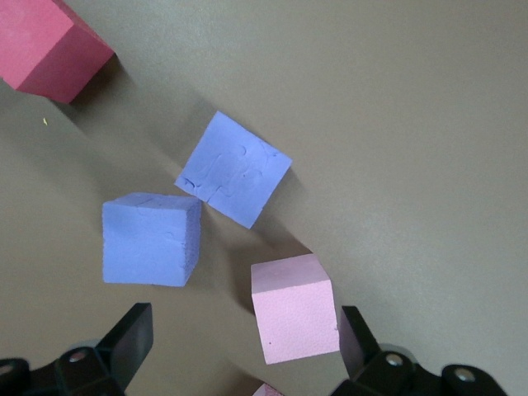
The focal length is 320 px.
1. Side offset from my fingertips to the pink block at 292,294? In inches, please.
right 1
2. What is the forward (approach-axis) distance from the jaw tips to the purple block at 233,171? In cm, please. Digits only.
6
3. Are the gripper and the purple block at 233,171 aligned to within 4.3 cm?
no
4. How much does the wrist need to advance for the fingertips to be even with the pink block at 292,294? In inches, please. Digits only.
3
